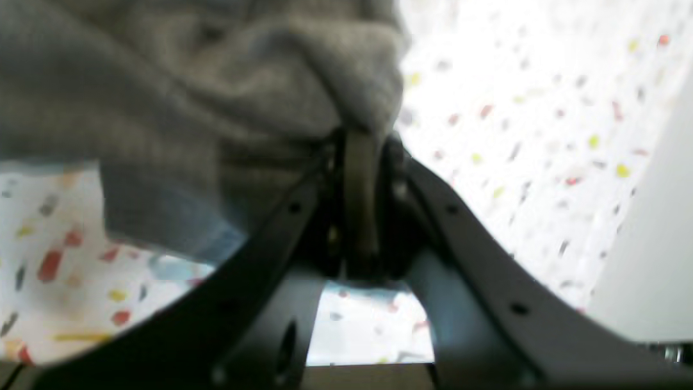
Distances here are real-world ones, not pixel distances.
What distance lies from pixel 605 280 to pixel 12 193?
43.3 centimetres

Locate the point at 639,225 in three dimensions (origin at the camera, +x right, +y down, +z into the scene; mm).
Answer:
(257, 27, 290)

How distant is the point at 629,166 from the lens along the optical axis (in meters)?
0.266

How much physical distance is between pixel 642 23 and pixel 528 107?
0.103m

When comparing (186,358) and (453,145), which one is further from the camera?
(453,145)

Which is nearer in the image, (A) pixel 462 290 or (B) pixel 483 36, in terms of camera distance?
(A) pixel 462 290

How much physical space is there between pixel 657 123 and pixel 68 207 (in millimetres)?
409

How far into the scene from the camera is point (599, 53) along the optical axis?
0.754ft

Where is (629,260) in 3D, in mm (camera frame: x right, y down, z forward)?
(257, 60, 301)

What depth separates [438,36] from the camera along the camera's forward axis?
208 mm

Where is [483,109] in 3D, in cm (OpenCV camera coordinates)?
(9.3, -5.8, 22.9)

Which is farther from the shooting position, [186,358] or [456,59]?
[456,59]

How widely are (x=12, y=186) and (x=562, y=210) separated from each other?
35.6 centimetres

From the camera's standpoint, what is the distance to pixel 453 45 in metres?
0.212

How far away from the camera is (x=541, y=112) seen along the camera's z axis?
0.777 feet

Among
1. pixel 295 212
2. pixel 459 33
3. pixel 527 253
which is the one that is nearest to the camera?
pixel 295 212

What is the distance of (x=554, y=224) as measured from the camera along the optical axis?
10.68 inches

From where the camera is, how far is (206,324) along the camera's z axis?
0.182ft

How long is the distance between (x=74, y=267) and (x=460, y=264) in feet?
0.779

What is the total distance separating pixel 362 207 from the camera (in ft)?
0.316

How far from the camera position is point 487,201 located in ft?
0.831

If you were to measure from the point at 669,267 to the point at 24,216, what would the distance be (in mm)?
503

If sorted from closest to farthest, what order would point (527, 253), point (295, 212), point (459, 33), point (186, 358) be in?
1. point (186, 358)
2. point (295, 212)
3. point (459, 33)
4. point (527, 253)
